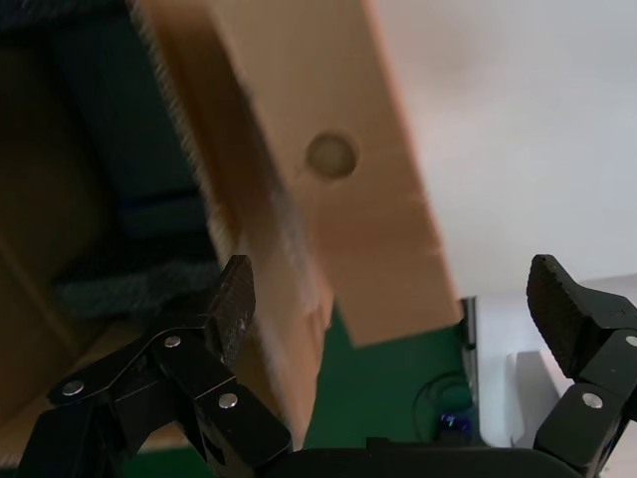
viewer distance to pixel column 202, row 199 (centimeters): 47.4
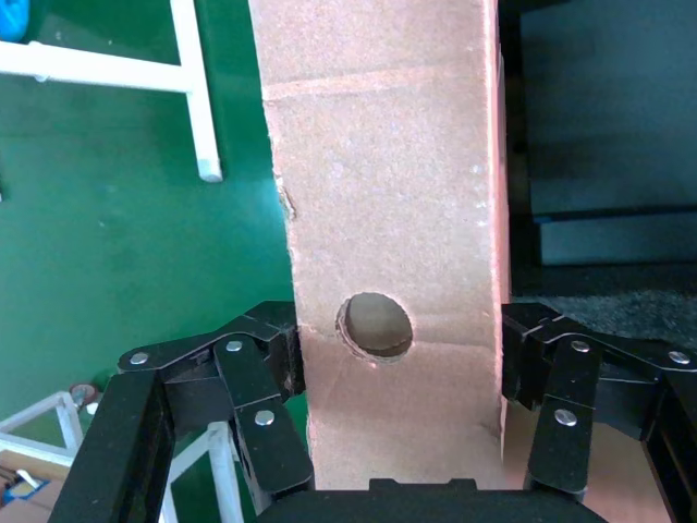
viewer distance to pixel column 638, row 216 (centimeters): 39.5
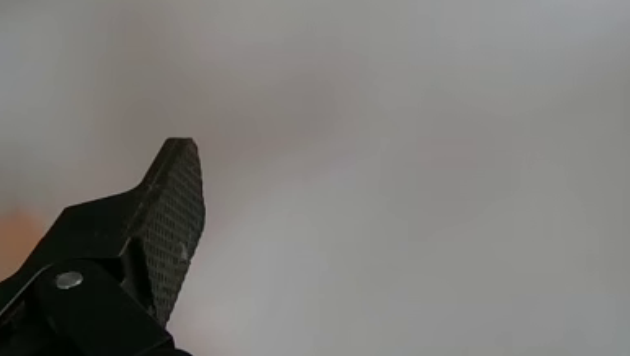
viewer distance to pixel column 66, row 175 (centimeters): 42.8
